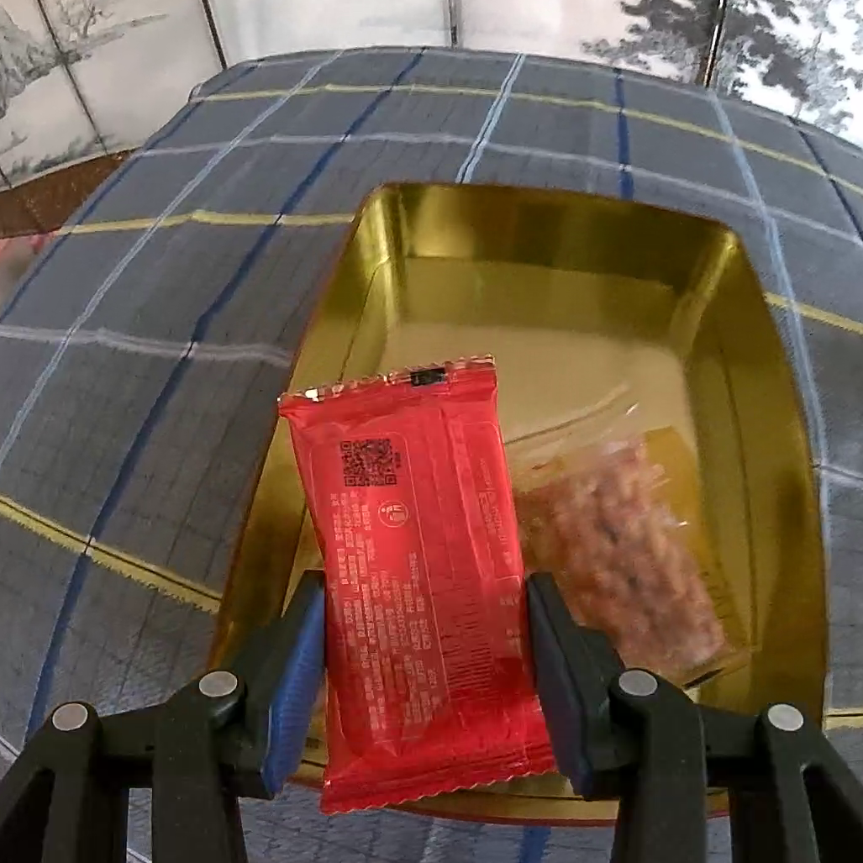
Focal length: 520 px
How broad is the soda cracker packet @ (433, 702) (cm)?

4.3 centimeters.

